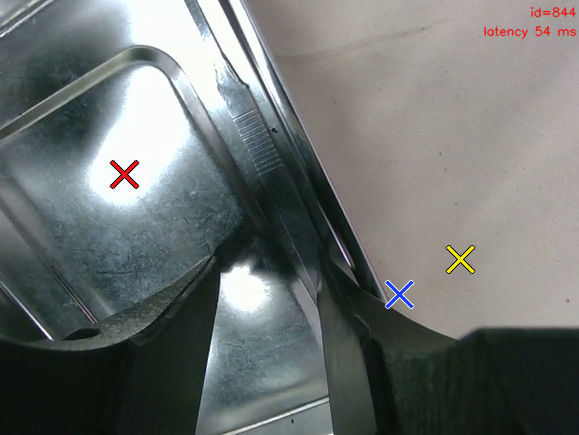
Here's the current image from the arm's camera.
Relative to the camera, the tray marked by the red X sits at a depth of 5.6 inches.
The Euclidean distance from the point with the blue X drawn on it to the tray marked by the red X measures 4.8 inches.
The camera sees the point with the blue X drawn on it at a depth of 6.2 inches.
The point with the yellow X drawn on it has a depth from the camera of 5.9 inches.
